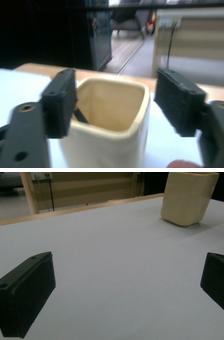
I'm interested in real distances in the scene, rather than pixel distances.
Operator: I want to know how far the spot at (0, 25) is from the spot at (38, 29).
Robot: 28.3 cm
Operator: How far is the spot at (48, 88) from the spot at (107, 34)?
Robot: 204.9 cm
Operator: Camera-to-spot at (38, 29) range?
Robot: 123.2 cm
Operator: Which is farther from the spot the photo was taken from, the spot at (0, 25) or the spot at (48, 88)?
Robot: The spot at (0, 25)
